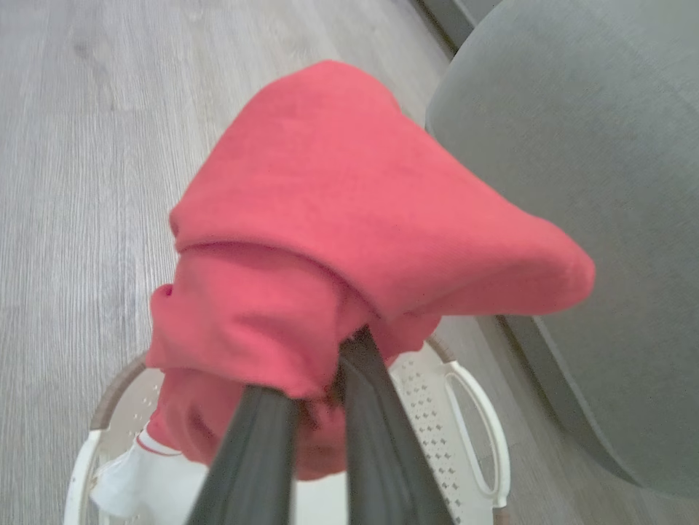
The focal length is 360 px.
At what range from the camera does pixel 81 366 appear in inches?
14.70

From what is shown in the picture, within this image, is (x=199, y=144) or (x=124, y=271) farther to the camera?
(x=199, y=144)

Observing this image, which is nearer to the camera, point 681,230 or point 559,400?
point 681,230

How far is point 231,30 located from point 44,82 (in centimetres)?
35.7

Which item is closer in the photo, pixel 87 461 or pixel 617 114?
pixel 87 461

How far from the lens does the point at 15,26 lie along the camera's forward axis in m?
0.56

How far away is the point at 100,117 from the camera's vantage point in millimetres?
520

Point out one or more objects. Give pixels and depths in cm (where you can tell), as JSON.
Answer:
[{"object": "grey-green seat", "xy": [652, 183], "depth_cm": 30.1}, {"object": "bunched red garment", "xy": [339, 219]}, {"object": "white basket", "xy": [478, 430]}]

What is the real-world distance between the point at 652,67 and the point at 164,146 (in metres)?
0.59

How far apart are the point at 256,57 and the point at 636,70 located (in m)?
0.62

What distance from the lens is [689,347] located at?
0.970 ft

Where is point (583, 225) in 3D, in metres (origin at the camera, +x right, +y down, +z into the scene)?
(0.225, -0.036, 0.351)

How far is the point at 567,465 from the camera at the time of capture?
1.576 feet

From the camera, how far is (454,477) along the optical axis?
0.32 m

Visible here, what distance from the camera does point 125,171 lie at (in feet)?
1.61

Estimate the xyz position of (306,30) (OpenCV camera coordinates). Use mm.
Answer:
(-95, -517, 768)

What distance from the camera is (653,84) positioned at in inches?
11.89

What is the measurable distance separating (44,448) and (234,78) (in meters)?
0.62
